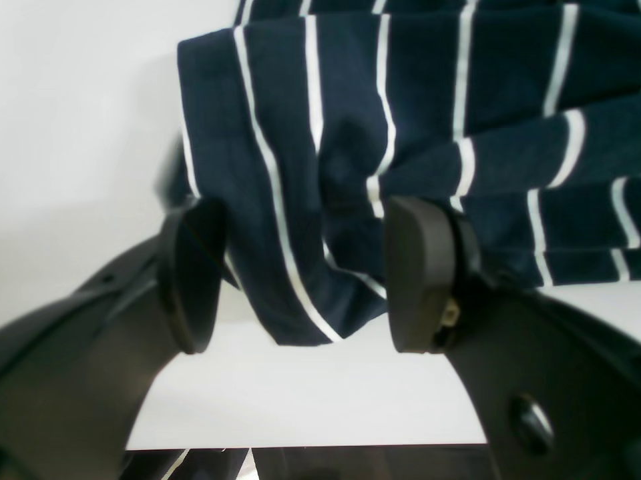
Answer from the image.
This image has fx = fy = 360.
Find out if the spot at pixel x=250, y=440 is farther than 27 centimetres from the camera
No
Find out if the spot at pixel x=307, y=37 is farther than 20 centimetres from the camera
No
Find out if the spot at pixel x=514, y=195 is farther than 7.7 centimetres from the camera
Yes
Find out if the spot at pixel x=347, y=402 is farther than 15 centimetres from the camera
Yes
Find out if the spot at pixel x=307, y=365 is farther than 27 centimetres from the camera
No
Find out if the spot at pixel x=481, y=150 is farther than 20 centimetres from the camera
No
